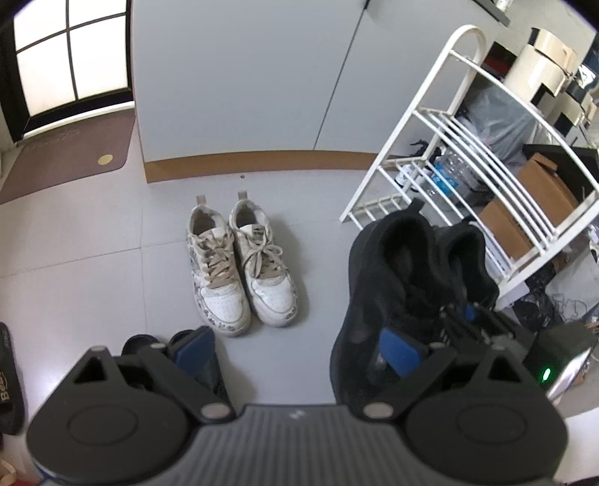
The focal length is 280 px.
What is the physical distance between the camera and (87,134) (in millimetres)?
759

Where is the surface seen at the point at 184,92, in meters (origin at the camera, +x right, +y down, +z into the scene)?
(-0.255, -0.389, 0.500)

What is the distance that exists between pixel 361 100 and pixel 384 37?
206 mm

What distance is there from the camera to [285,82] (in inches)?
22.10

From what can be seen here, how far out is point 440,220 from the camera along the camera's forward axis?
0.93m

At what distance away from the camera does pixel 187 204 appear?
2.287 ft

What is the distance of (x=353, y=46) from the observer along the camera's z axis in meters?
0.51

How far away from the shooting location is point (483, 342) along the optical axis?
0.21 meters

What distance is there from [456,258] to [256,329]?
1.346ft

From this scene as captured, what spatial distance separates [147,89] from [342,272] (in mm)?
650

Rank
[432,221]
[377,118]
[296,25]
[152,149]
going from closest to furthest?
[296,25]
[152,149]
[377,118]
[432,221]

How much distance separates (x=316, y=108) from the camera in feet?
2.17

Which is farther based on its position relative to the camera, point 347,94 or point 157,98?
point 347,94

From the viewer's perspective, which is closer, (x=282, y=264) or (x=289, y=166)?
(x=282, y=264)

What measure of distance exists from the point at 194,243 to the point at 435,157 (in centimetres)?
85.2

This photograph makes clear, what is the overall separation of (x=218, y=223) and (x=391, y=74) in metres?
0.61

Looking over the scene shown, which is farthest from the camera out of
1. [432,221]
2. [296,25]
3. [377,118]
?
[432,221]

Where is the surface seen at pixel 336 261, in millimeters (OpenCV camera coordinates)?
(102, -6, 713)

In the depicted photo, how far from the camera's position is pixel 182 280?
1.922ft

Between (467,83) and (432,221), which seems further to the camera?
(432,221)

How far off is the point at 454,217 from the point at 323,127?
0.63m

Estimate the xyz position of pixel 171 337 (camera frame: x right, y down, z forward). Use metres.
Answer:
(-0.259, 0.152, 0.515)

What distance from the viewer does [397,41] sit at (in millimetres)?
503
